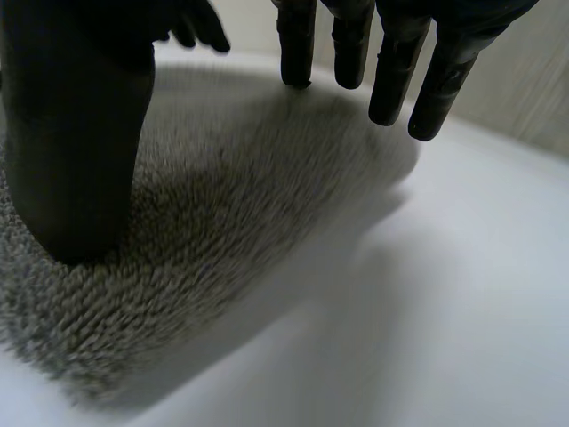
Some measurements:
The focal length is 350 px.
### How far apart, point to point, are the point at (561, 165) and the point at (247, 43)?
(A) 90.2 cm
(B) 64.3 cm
B

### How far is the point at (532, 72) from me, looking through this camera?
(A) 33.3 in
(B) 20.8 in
B

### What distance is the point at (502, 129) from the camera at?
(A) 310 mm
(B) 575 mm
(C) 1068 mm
B

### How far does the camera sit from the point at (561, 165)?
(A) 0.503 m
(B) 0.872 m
A

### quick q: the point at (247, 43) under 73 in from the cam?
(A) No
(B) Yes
B

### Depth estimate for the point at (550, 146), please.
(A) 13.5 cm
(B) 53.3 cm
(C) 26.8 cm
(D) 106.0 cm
B

